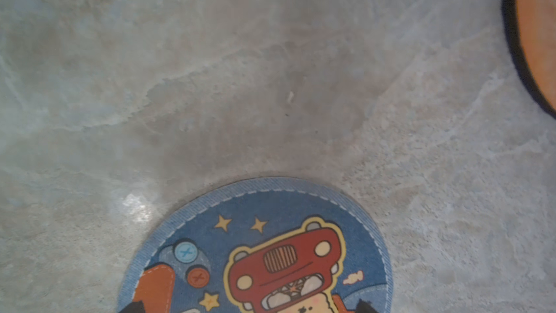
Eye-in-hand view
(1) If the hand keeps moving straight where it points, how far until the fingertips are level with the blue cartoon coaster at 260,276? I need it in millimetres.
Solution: 35
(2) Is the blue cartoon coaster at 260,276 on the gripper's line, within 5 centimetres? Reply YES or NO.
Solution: YES
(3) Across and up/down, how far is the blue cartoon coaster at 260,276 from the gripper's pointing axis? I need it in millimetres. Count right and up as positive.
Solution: [5, -25]
